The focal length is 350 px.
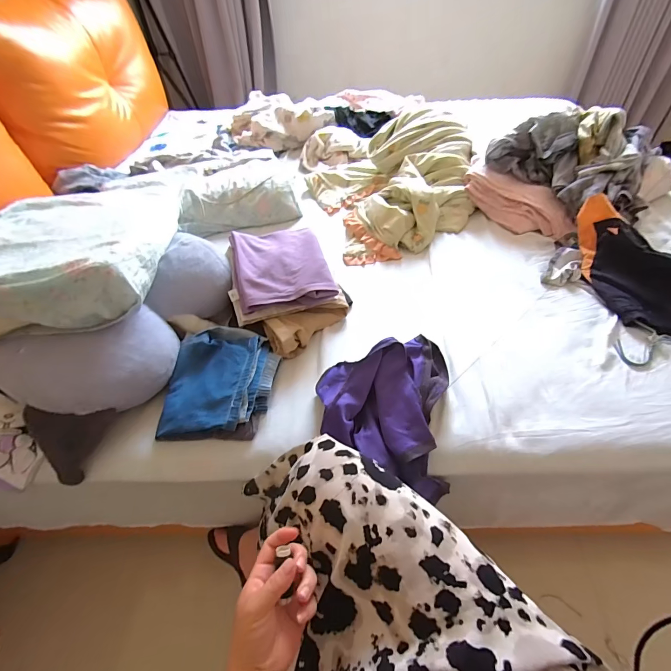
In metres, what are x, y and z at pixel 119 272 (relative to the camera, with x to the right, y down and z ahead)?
(-0.323, -0.093, 0.544)

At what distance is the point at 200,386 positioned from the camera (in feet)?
2.123

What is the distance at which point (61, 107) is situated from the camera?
4.021 feet

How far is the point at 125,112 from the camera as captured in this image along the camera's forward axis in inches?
57.35

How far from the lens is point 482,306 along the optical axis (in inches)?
31.11

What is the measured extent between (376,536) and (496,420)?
0.327 m

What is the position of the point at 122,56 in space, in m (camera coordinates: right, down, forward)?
(-0.852, -1.121, 1.489)

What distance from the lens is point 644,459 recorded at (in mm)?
584

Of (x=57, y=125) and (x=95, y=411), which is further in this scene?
(x=57, y=125)

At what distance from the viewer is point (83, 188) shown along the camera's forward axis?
118.8 cm

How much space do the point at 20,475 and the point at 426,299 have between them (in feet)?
2.762

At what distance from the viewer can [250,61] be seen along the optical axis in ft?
7.250

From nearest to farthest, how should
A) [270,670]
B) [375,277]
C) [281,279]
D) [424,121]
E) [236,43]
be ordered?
[270,670], [281,279], [375,277], [424,121], [236,43]

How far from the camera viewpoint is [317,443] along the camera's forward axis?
1.622 feet

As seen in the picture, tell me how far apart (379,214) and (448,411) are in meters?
0.573

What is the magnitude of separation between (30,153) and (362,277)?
1168mm

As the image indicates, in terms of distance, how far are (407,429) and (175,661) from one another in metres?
1.840

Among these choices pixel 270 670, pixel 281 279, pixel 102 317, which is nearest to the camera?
pixel 270 670

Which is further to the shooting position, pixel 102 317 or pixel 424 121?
pixel 424 121

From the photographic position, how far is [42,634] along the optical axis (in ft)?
4.055

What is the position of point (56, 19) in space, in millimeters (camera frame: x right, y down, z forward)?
(-909, -1031, 1224)

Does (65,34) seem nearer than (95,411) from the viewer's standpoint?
No

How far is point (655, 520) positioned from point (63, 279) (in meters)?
1.237
